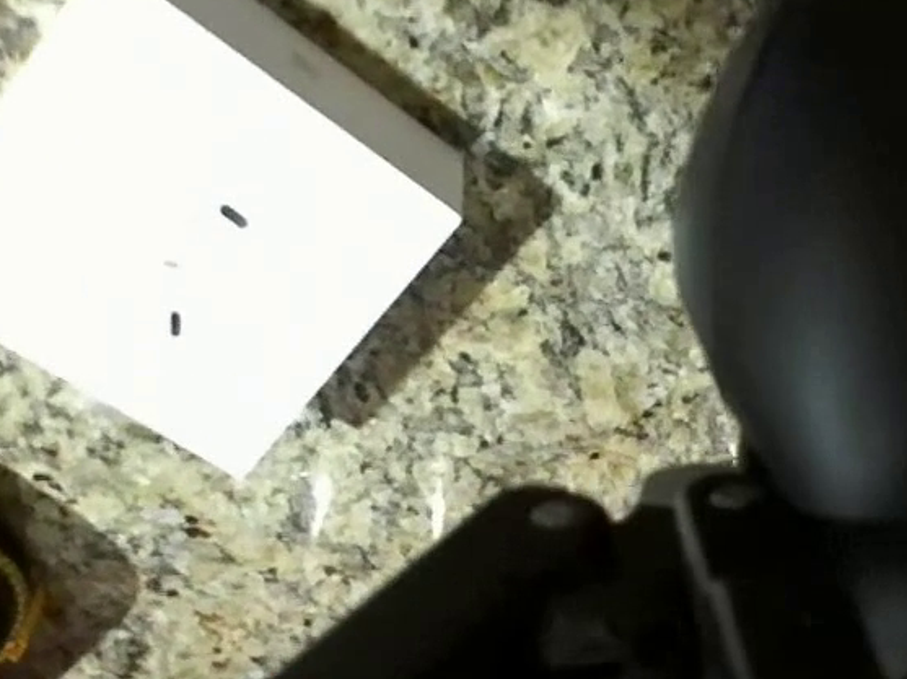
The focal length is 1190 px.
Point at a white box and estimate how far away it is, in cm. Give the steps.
Pixel: (179, 207)
Endpoints: (10, 82), (375, 324)
Apparent size = √((375 - 10)² + (324 - 82)²) = 438 px
Physical size ≈ 10.0 cm
Depth = focal length · physical size / apparent size = 1190 · 10.0 / 438 = 27.2 cm
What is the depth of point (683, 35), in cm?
32.7
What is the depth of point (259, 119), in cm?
27.9
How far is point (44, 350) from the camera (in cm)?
30.2
